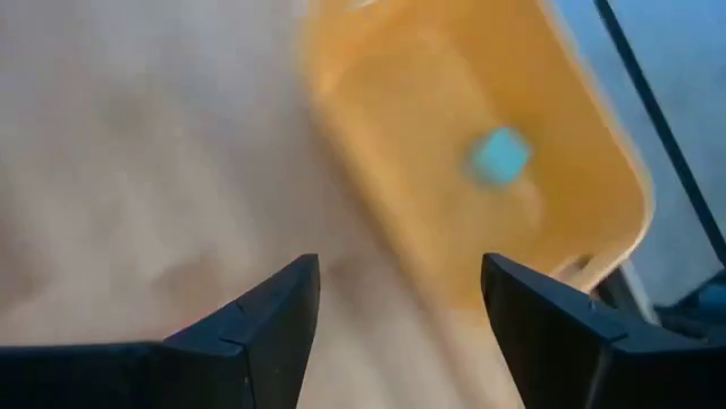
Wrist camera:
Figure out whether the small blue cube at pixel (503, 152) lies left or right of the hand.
Hmm, right.

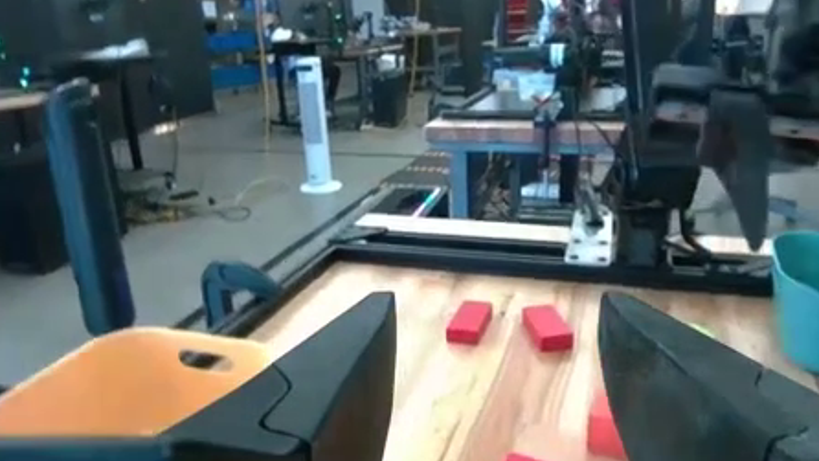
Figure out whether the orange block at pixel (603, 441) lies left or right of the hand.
Hmm, right.

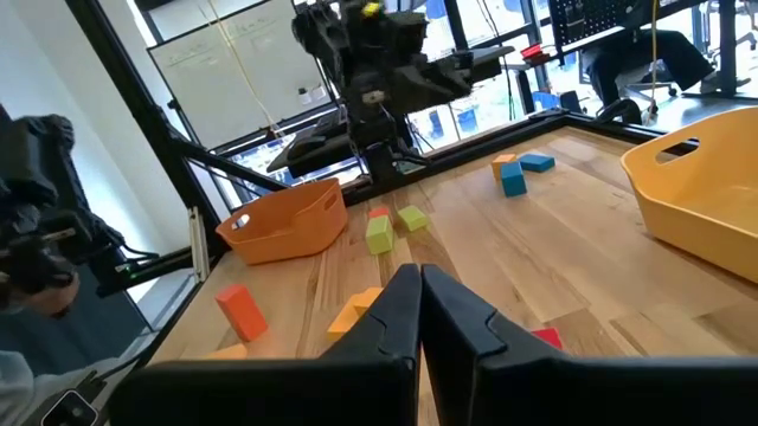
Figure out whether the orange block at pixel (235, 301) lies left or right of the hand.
Hmm, left.

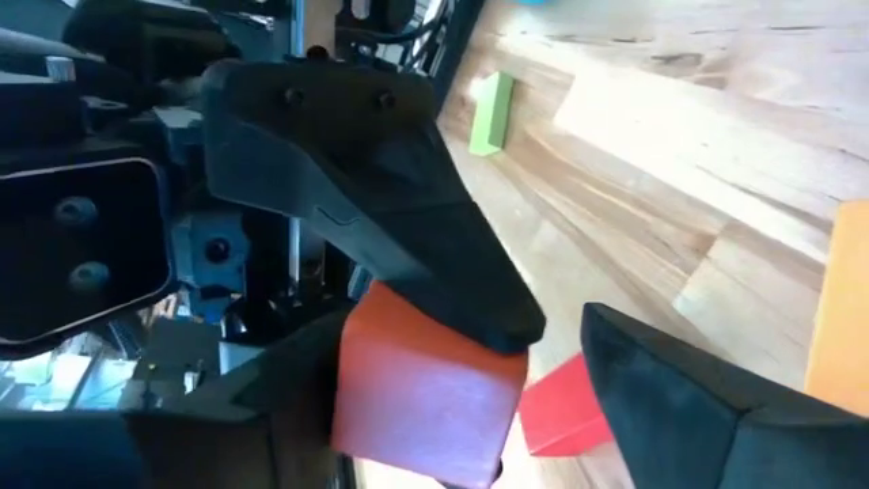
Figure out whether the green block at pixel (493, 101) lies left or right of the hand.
Hmm, right.

